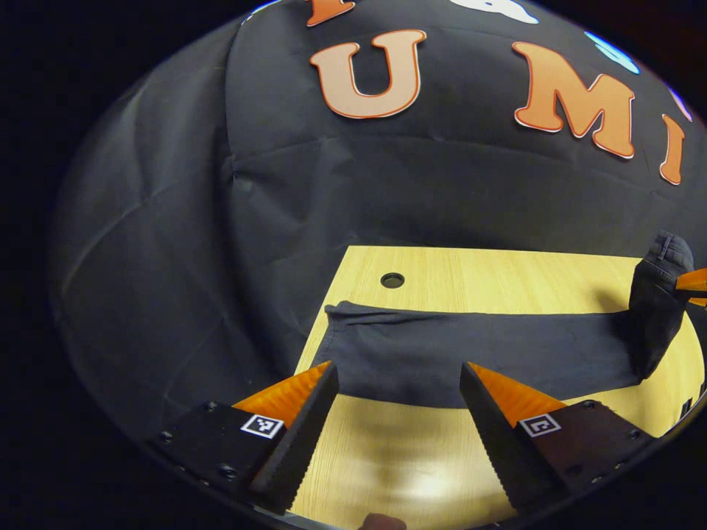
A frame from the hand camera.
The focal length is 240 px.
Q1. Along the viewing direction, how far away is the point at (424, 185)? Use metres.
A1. 0.490 m

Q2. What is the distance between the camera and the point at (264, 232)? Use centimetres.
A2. 63.6 cm

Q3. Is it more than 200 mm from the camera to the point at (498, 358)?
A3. Yes

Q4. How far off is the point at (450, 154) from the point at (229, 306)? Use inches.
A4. 26.8 in

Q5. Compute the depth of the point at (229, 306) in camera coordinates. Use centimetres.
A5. 56.8 cm

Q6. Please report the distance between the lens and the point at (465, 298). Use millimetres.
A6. 433 mm

